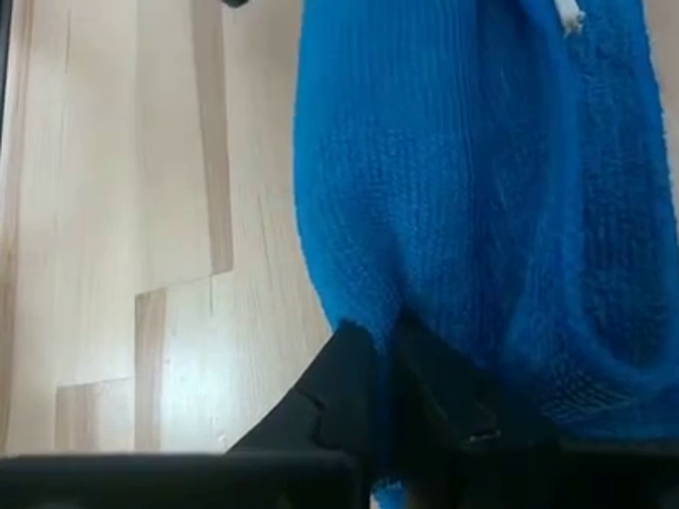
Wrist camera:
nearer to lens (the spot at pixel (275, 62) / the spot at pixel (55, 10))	The spot at pixel (275, 62)
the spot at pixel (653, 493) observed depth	1.5 inches
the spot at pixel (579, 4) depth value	3.9 inches
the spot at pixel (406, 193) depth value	3.9 inches
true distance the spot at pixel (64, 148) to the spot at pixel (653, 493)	8.7 inches
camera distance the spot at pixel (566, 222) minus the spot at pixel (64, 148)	-4.6 inches
